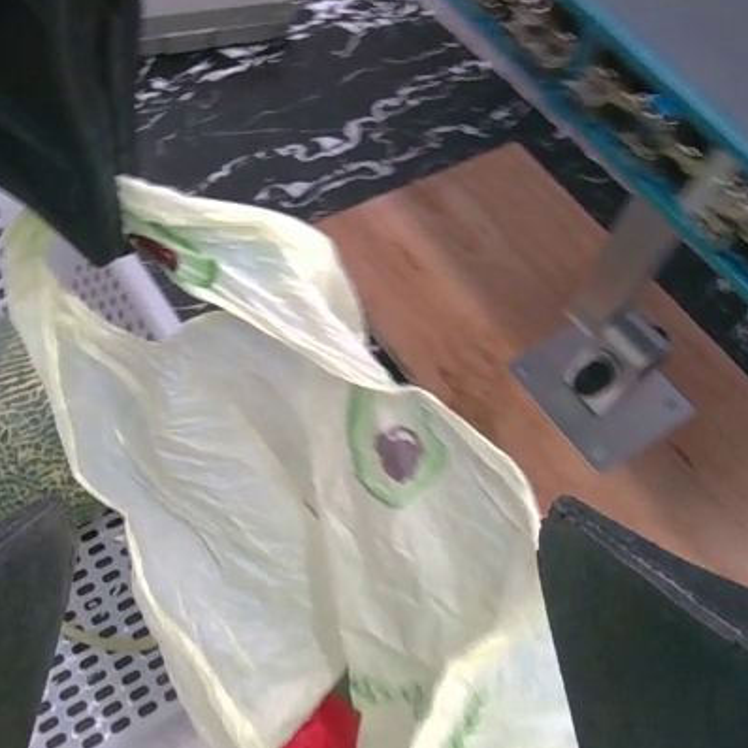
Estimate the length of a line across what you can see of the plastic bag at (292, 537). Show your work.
Actual size ~ 15.0 cm
Edge pixels: (137, 599), (503, 454)
Size in pixels = sqrt((503 - 137)**2 + (599 - 454)**2) = 394 px
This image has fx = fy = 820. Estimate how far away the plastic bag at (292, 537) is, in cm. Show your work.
Distance from the camera = focal length * actual size / size in pixels = 820 * 15.0 / 394 = 31.2 cm
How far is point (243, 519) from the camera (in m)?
0.331
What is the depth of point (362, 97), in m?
0.713
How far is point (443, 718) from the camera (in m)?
0.265
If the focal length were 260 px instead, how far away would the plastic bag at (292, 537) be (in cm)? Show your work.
Distance from the camera = focal length * actual size / size in pixels = 260 * 15.0 / 394 = 9.9 cm
